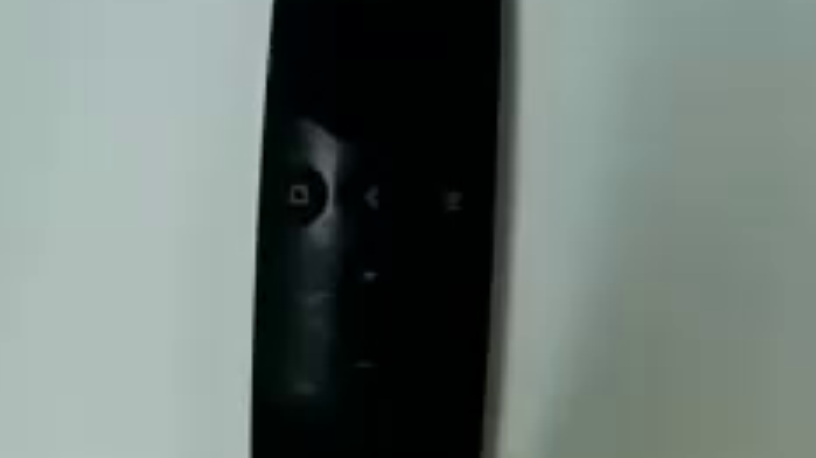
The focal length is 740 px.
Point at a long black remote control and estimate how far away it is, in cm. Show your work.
Position in the image: (379, 166)
Endpoints: (261, 244), (491, 254)
Span in pixels = √((491 - 261)² + (254 - 244)²) = 230 px
True span ≈ 3.5 cm
Distance = focal length · true span / span in pixels = 740 · 3.5 / 230 = 11.3 cm
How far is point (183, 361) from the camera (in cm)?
12.9
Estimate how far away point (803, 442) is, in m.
0.12
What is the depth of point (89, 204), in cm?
13.2
